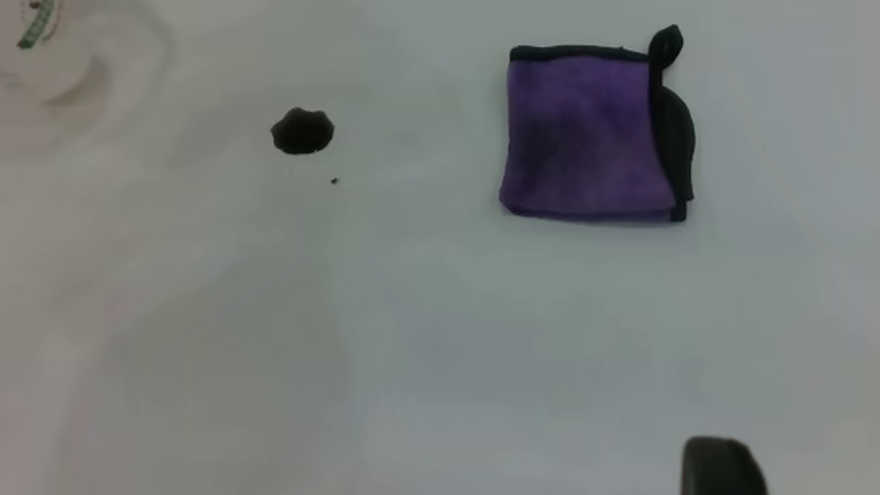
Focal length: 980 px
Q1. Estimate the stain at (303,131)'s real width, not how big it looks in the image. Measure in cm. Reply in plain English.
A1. A grasp on the stain at (303,131) requires a jaw opening of about 4.0 cm.

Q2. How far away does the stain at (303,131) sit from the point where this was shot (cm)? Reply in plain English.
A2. The stain at (303,131) appears at a camera distance of 61.1 cm.

